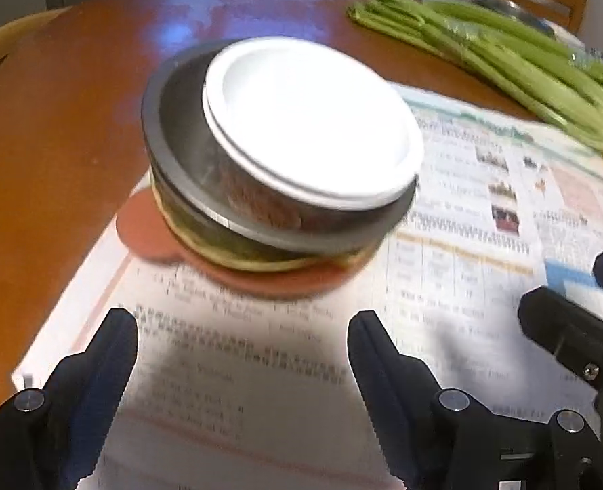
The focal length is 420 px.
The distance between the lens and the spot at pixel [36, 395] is seven centimetres.
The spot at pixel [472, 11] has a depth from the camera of fifty-three centimetres.
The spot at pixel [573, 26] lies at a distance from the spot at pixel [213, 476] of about one hundred fifty-nine centimetres.
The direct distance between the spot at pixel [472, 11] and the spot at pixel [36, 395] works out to sixty-eight centimetres.
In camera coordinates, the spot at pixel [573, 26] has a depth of one hundred eight centimetres.
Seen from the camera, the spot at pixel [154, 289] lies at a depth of twenty centimetres.
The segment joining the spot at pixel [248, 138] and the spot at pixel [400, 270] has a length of thirteen centimetres.
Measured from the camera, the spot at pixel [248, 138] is sixteen centimetres away.
